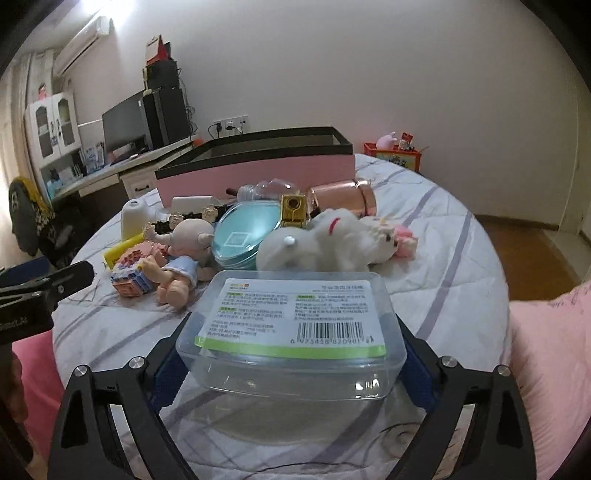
does the red toy bin at x=395, y=151 sit further than 200 cm away from the lens
No.
More than 8 cm between the camera and the spot at x=425, y=336?
Yes.
Say the depth of the teal round case at x=243, y=232. [cm] Leave out the unit.
16.2
Quick one: depth of the white plush toy at x=332, y=240? [cm] Leave out the unit.
12.1
Quick one: the spot at x=484, y=231 nearer the lens than the spot at x=475, y=337?
No.
What's the 3D distance the teal round case at x=243, y=232 to the spot at x=159, y=98? [cm] Leave out the unit.
133.4
Am I right that the spot at x=451, y=133 is closer to the camera than the spot at x=225, y=401, or not?
No.
